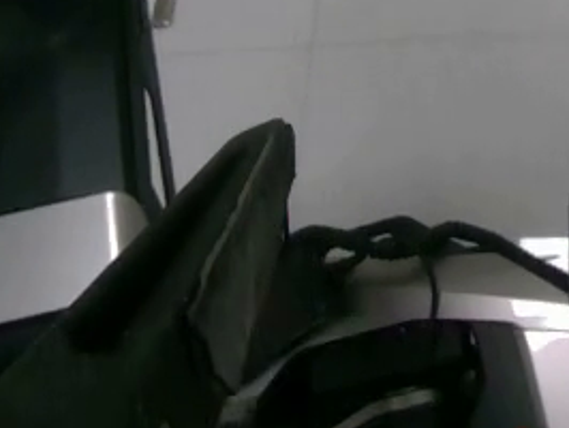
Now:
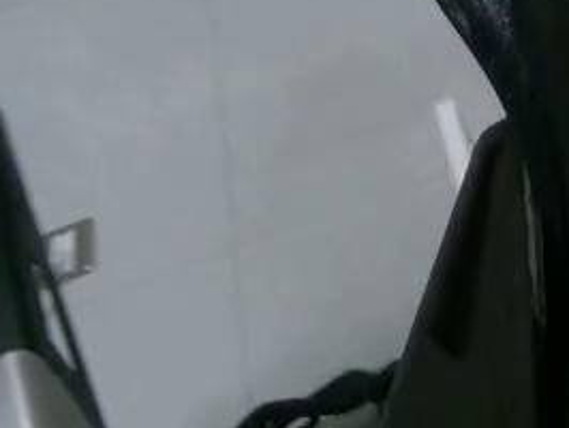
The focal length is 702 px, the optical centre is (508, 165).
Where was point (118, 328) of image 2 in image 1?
[184, 92]
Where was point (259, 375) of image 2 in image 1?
[308, 178]
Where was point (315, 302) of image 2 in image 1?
[379, 128]
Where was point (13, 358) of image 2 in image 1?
[113, 199]
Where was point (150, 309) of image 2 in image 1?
[218, 83]
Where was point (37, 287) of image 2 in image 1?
[145, 116]
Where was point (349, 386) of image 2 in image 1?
[399, 235]
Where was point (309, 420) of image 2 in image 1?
[353, 255]
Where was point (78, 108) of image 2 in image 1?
out of view
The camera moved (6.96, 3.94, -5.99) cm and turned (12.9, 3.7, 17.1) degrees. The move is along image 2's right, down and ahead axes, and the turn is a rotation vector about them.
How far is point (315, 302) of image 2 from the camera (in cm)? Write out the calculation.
Match in image 1: (379, 128)
Lens distortion: small
Corrected for the turn = (379, 128) rotated by (-12.9, -3.7, -17.1) degrees = (348, 334)
Parallax in x = 348 - 315 = 33 px
Pixels from centre = 348 - 508 = -160 px
Depth = (focal length * move right - pixels from centre * move ahead) / parallax = (702 * 6.96 - (-160) * (-5.99)) / 33 = (4885.92 - 958.4) / 33 = 3927.52 / 33 = 119.0 cm
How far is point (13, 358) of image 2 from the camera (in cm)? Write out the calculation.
Match in image 1: (113, 199)
Lens distortion: small
Corrected for the turn = (113, 199) rotated by (-12.9, -3.7, -17.1) degrees = (81, 501)
Parallax in y = 501 - 358 = 143 px
Pixels from centre = 501 - 165 = 336 px
Depth = (focal length * move down - pixels from centre * move ahead) / parallax = (702 * 3.94 - 336 * (-5.99)) / 143 = (2765.88 - (-2012.64)) / 143 = 4778.52 / 143 = 33.4 cm
